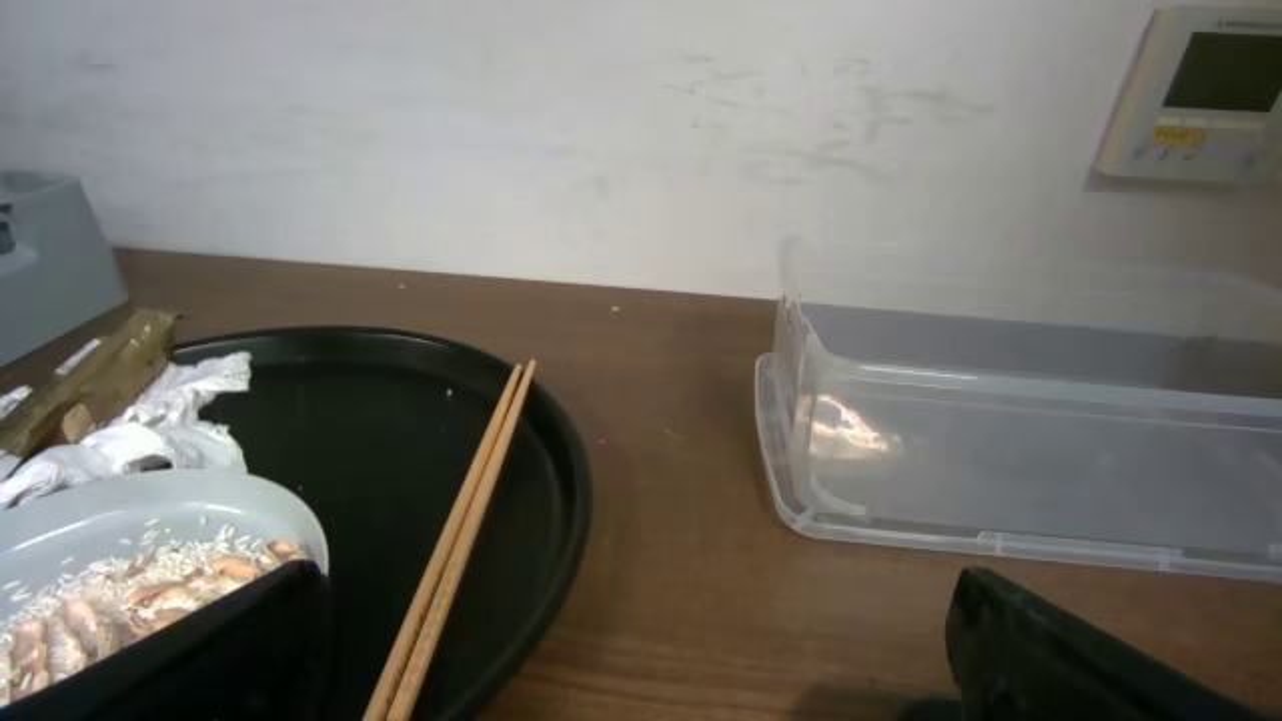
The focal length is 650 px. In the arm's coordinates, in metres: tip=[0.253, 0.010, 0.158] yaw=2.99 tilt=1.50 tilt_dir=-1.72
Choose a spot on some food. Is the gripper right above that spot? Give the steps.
Food: at (135, 593)
Spot straight below the gripper: below the picture
Offset right in the picture: about -0.209 m
Offset up in the picture: about 0.125 m
Picture right, in the arm's axes = (cos(yaw), sin(yaw)) = (cos(2.99), sin(2.99)) = (-0.989, 0.151)
Picture up, in the arm's axes = (-sin(yaw), cos(yaw)) = (-0.151, -0.989)
Move = offset right * picture right + offset up * picture up = -0.209 * (-0.989, 0.151) + 0.125 * (-0.151, -0.989) = (0.188, -0.155) m
Target = tip + move = (0.253, 0.010) + (0.188, -0.155) = (0.441, -0.145) m
Length of the move = sqrt(0.188^2 + (-0.155)^2) = 0.244 m
Lined up (within 0.02 m)? 0.244 >= 0.02, so no
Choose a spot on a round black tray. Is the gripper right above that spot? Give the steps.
Round black tray: at (357, 419)
Spot straight below the gripper: below the picture
Offset right in the picture: about -0.174 m
Offset up in the picture: about 0.277 m
Picture right, in the arm's axes = (cos(yaw), sin(yaw)) = (cos(2.99), sin(2.99)) = (-0.989, 0.151)
Picture up, in the arm's axes = (-sin(yaw), cos(yaw)) = (-0.151, -0.989)
Move = offset right * picture right + offset up * picture up = -0.174 * (-0.989, 0.151) + 0.277 * (-0.151, -0.989) = (0.130, -0.300) m
Target = tip + move = (0.253, 0.010) + (0.130, -0.300) = (0.383, -0.290) m
Length of the move = sqrt(0.130^2 + (-0.300)^2) = 0.327 m
Lined up (within 0.02 m)? 0.327 >= 0.02, so no
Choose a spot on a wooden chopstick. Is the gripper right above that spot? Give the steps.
Wooden chopstick: at (483, 459)
Spot straight below the gripper: below the picture
Offset right in the picture: about -0.079 m
Offset up in the picture: about 0.221 m
Picture right, in the arm's axes = (cos(yaw), sin(yaw)) = (cos(2.99), sin(2.99)) = (-0.989, 0.151)
Picture up, in the arm's axes = (-sin(yaw), cos(yaw)) = (-0.151, -0.989)
Move = offset right * picture right + offset up * picture up = -0.079 * (-0.989, 0.151) + 0.221 * (-0.151, -0.989) = (0.045, -0.230) m
Target = tip + move = (0.253, 0.010) + (0.045, -0.230) = (0.298, -0.220) m
Length of the move = sqrt(0.045^2 + (-0.230)^2) = 0.234 m
Lined up (within 0.02 m)? 0.234 >= 0.02, so no
